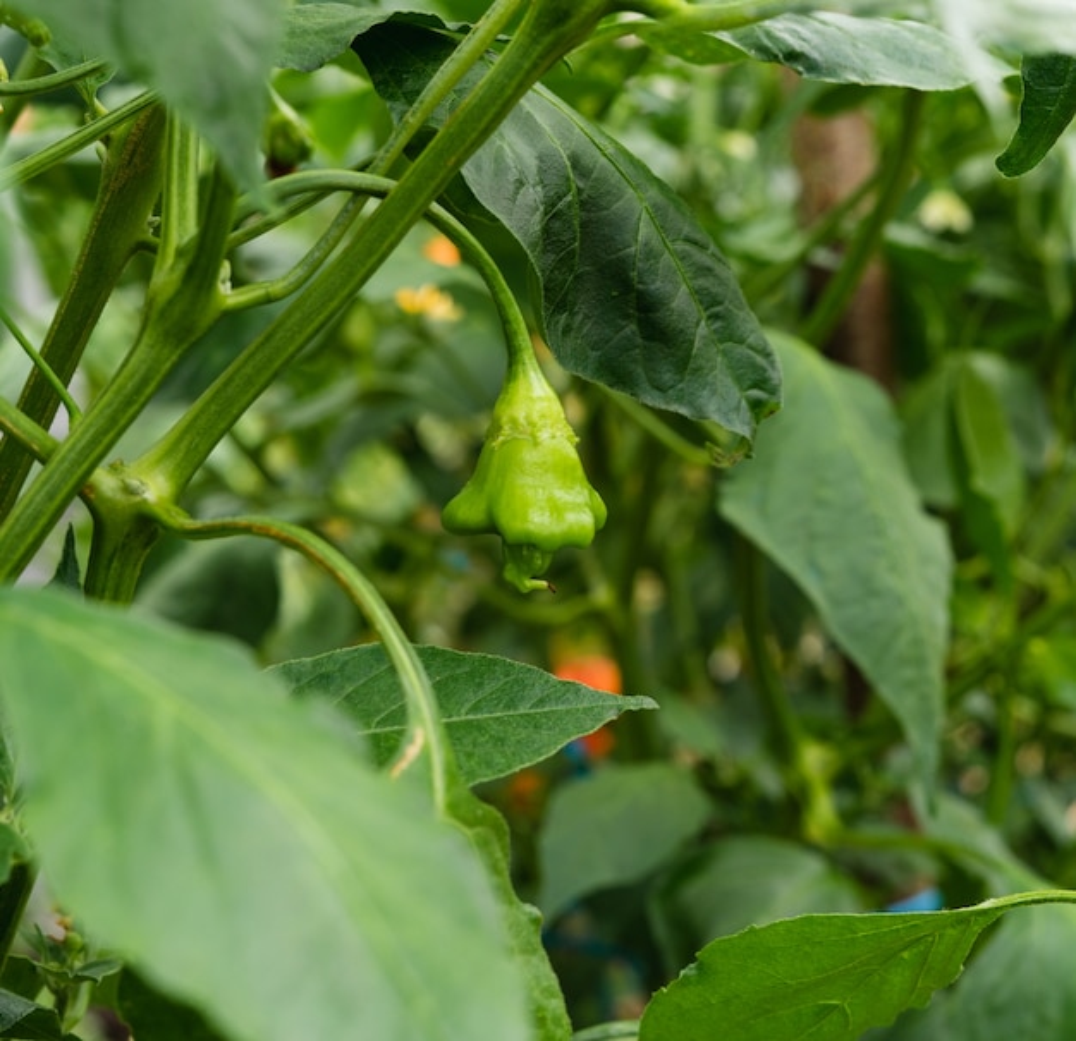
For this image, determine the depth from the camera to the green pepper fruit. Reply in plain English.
Approximately 400 millimetres.

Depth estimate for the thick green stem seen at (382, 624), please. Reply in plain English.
I'd estimate 371 millimetres.

